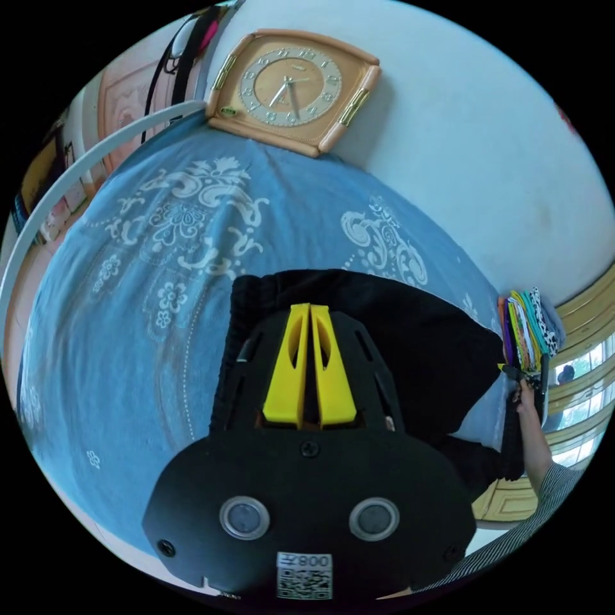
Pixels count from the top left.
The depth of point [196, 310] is 6.4 inches.
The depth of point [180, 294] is 6.3 inches.
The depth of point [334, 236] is 10.8 inches.
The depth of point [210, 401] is 5.5 inches.
